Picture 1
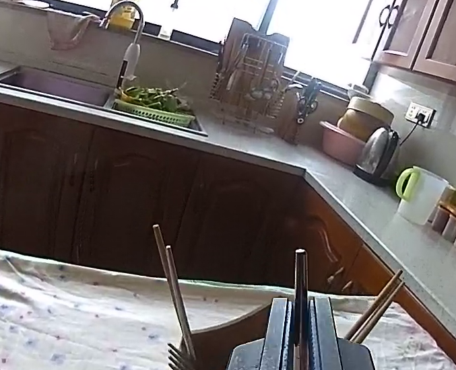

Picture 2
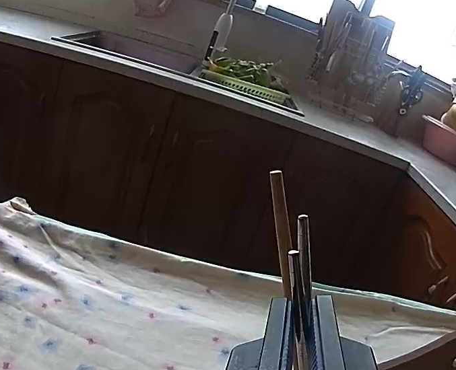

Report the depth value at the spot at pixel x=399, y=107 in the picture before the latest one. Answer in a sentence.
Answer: The range from the camera to the spot at pixel x=399, y=107 in the picture before the latest one is 188 centimetres.
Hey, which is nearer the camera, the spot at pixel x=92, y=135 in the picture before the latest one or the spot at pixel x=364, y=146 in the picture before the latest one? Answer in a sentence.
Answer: Of the spot at pixel x=92, y=135 in the picture before the latest one and the spot at pixel x=364, y=146 in the picture before the latest one, nearest the camera position is the spot at pixel x=92, y=135 in the picture before the latest one.
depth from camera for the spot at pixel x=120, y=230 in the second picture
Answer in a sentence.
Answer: The spot at pixel x=120, y=230 in the second picture has a depth from the camera of 133 centimetres.
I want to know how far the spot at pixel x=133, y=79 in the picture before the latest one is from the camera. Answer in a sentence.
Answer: The camera depth at the spot at pixel x=133, y=79 in the picture before the latest one is 161 centimetres.
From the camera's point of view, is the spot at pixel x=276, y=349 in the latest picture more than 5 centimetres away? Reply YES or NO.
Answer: YES
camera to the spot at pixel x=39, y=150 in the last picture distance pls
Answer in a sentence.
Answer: The camera sees the spot at pixel x=39, y=150 in the last picture at a depth of 122 centimetres.
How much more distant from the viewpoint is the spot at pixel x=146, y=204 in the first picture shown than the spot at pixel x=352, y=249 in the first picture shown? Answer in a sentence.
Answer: The difference in camera distance, the spot at pixel x=146, y=204 in the first picture shown minus the spot at pixel x=352, y=249 in the first picture shown, is 33 centimetres.
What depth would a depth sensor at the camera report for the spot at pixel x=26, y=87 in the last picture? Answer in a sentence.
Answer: The spot at pixel x=26, y=87 in the last picture lies at roughly 114 centimetres from the camera.
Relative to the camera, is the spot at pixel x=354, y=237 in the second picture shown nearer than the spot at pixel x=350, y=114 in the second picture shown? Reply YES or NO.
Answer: YES
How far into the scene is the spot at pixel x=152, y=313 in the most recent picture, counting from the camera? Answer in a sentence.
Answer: The photo places the spot at pixel x=152, y=313 in the most recent picture at a depth of 38 centimetres.
